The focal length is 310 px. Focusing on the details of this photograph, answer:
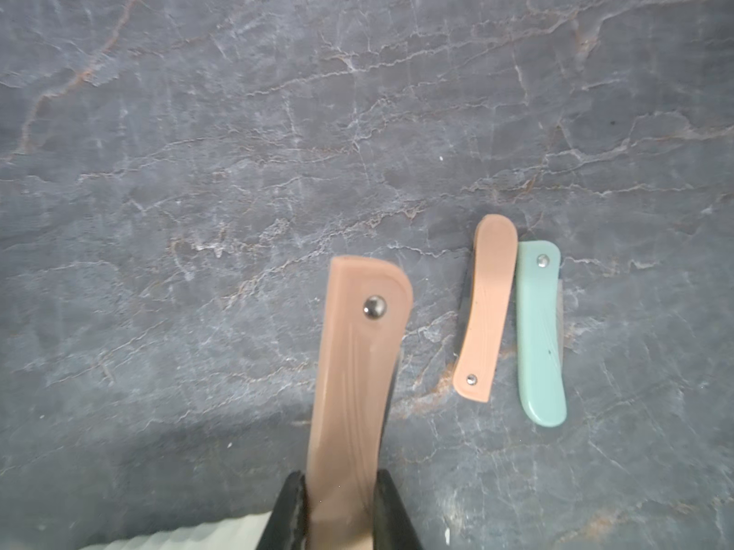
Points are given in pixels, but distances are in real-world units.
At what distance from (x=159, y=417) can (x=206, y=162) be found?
0.162 meters

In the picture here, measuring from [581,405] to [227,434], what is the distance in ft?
0.712

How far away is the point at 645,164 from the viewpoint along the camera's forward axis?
0.192m

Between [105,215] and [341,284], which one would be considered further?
[105,215]

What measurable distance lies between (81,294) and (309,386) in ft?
0.553

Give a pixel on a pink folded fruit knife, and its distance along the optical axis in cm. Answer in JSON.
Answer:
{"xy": [359, 356], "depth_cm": 8.0}

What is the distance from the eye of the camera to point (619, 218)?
0.192 metres

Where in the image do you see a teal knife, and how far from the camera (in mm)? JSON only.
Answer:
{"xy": [540, 333], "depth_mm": 184}

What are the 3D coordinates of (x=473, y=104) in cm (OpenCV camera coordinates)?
(6.3, -9.6, 19.3)

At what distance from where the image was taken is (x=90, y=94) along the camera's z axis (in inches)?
7.65

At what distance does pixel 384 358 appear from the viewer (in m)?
0.081

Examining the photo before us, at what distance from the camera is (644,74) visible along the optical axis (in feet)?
0.629

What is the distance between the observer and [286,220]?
0.635 feet

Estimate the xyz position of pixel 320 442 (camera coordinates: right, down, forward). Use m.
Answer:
(-0.013, 0.042, 0.081)

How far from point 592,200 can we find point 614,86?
0.205 feet

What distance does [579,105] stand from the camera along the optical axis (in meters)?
0.192

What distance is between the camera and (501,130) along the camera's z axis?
0.632 feet

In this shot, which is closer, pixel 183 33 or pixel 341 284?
pixel 341 284
